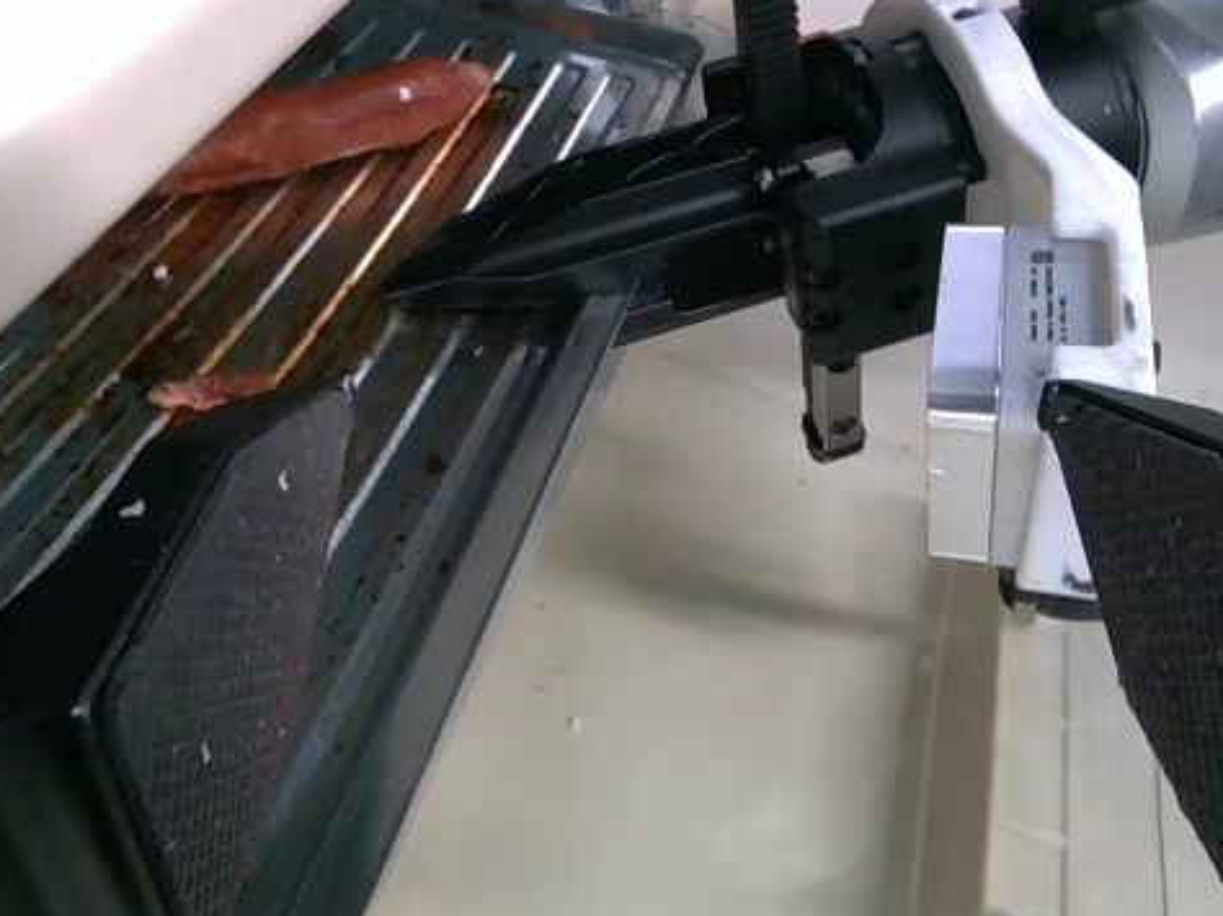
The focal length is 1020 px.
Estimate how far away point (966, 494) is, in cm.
14.0
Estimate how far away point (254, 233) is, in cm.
21.1
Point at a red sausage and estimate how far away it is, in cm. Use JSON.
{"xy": [282, 132], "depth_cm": 21.6}
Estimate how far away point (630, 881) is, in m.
0.204
